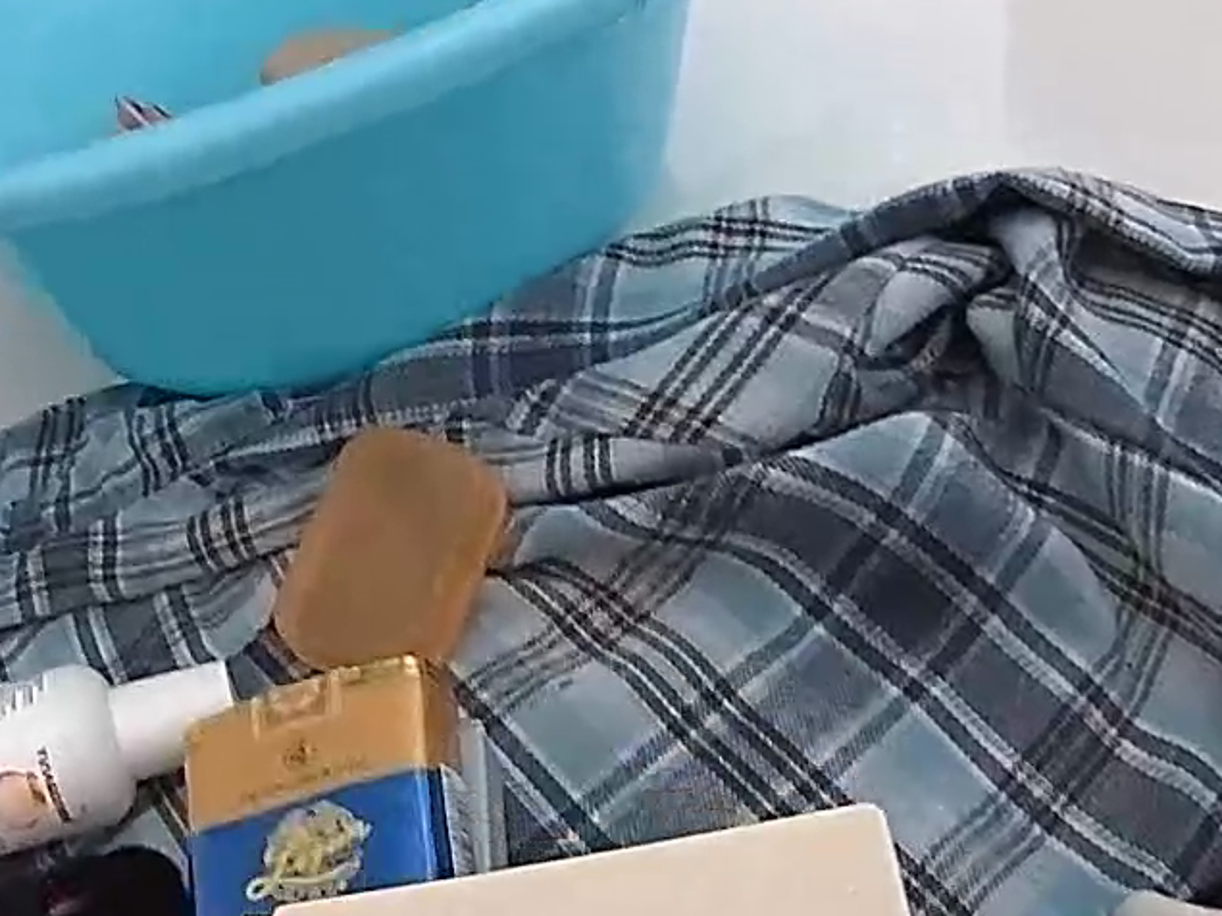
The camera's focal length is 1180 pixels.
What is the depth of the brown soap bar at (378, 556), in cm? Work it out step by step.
Actual span ≈ 4.4 cm
Edge pixels: (306, 524), (477, 600)
Span in pixels = √((477 − 306)² + (600 − 524)²) = 187 px
Distance from the camera = focal length × actual span ÷ span in pixels = 1180 × 4.4 ÷ 187 = 27.8 cm
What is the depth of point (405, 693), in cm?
22.7
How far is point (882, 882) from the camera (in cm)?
10.1
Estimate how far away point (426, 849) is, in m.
0.206
